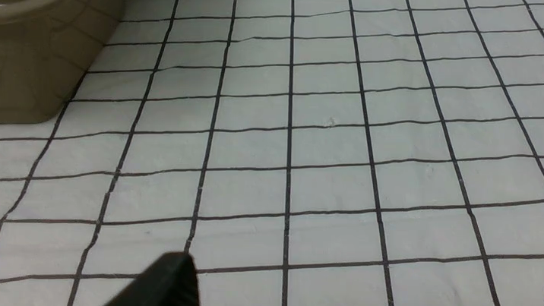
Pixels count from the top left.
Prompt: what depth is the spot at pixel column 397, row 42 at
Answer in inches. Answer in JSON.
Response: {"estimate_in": 20.0}

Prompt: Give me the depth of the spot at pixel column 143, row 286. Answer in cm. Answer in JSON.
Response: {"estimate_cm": 10.4}

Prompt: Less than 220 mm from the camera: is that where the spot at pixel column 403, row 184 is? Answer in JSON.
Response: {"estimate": false}

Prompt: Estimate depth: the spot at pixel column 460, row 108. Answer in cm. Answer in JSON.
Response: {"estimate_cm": 42.7}

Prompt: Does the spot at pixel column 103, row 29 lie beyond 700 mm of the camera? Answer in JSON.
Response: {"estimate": false}

